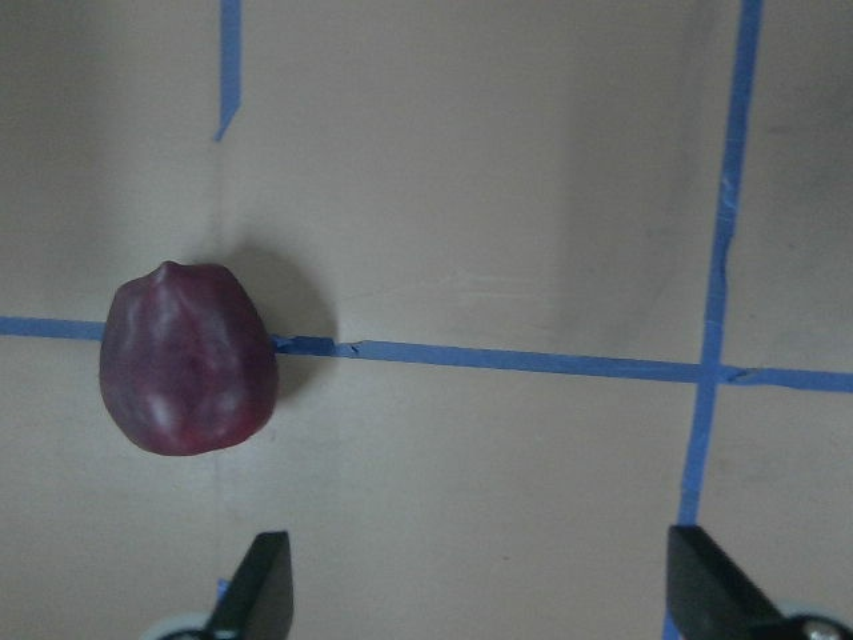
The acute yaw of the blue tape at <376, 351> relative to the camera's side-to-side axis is 4°.
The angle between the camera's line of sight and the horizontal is 80°.
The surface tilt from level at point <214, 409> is 30°.
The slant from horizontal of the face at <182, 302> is 20°.
